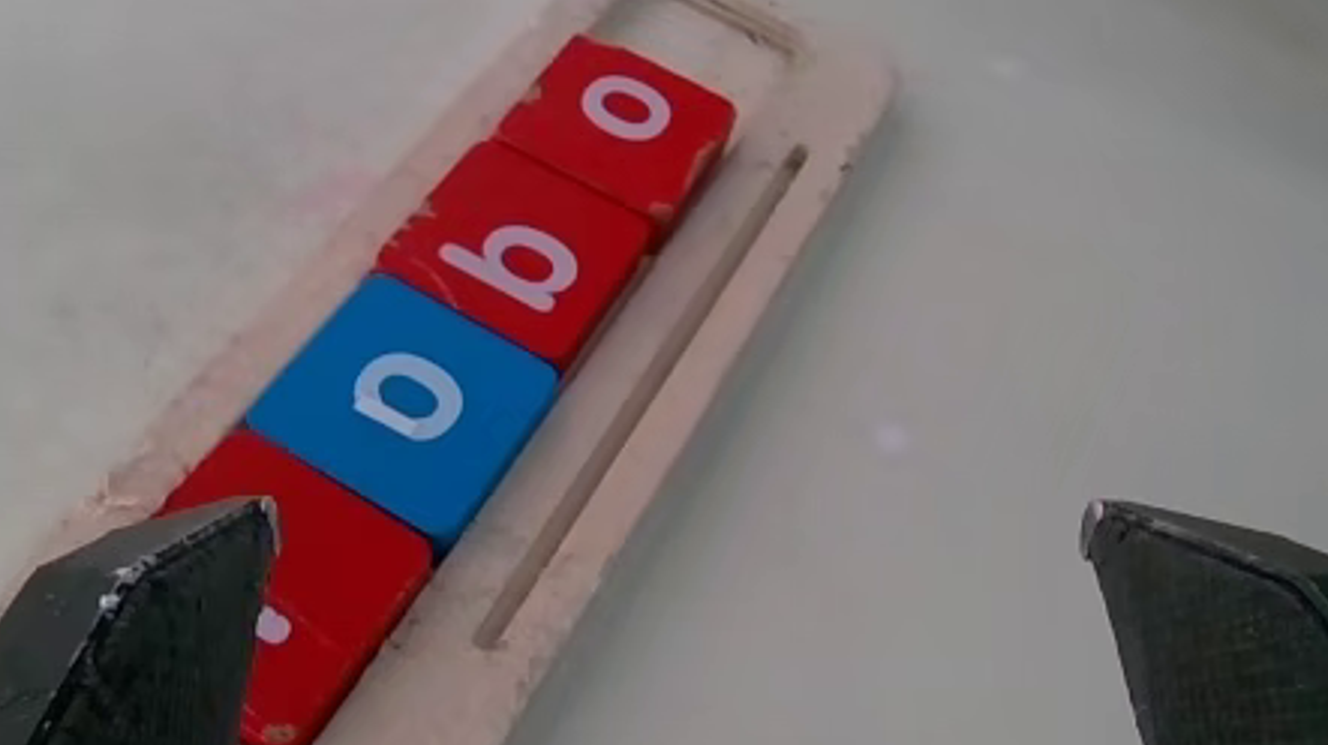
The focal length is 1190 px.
the red letter block near (512, 244) grasp width (centimeters): 3
